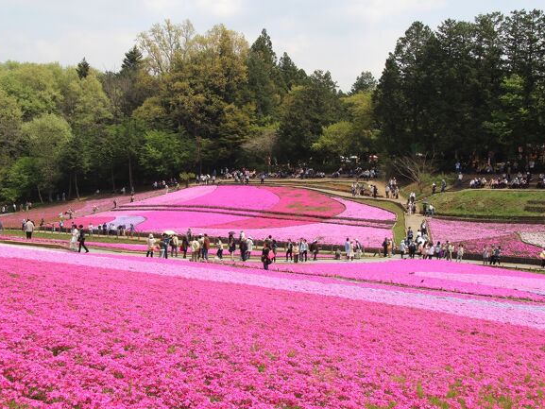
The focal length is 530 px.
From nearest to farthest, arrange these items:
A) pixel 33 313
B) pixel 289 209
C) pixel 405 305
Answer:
pixel 33 313, pixel 405 305, pixel 289 209

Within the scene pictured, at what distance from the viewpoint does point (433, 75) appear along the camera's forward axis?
223 ft

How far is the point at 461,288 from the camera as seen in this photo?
1028 inches

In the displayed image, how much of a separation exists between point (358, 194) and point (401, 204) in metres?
8.02

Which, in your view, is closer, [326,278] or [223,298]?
[223,298]

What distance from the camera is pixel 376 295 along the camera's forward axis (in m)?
23.1

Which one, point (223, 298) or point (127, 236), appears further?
point (127, 236)

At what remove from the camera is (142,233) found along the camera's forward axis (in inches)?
1908

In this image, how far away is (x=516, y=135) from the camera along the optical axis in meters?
61.1

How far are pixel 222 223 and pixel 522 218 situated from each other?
2833 centimetres

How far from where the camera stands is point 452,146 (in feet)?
222

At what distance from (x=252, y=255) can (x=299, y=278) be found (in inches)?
438

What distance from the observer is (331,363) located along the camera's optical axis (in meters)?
12.1

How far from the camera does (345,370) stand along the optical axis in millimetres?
11627

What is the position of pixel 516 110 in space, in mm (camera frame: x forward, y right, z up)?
(60986, 27700, 10734)

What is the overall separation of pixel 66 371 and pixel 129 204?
63.2m

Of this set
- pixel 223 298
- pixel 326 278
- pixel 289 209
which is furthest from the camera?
pixel 289 209

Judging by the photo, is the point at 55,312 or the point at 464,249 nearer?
the point at 55,312

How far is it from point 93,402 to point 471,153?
68.2m

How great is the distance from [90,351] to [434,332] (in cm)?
1017

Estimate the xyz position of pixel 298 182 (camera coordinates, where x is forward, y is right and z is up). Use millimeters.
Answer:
(76212, 3631, 3090)

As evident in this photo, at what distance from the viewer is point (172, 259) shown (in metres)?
31.6

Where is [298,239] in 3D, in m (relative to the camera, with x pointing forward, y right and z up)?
(45.89, 2.19, -3.00)
